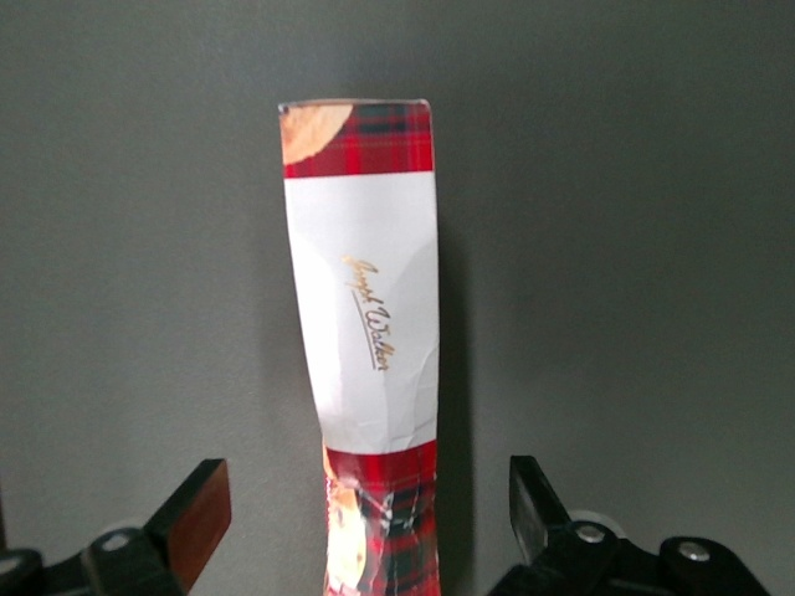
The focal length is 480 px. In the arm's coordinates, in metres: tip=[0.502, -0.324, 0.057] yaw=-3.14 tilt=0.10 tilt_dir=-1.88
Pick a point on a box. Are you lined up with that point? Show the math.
Box: at (378, 509)
Spot straight below the gripper: (365, 458)
Offset right in the image ≈ 0.004 m
Offset up in the image ≈ 0.001 m
Image right, in the arm's axes = (cos(yaw), sin(yaw)) = (cos(-3.14), sin(-3.14)) = (-1.000, -0.002)
Image up, in the arm's axes = (-sin(yaw), cos(yaw)) = (0.002, -1.000)
Move = offset right × image right + offset up × image up = 0.004 × (-1.000, -0.002) + 0.001 × (0.002, -1.000) = (-0.004, -0.001) m
Target = tip + move = (0.502, -0.324) + (-0.004, -0.001) = (0.498, -0.325) m
Length of the move = √((-0.004)² + (-0.001)²) = 0.004 m
Lined up (within 0.02 m)? 0.004 < 0.02, so yes
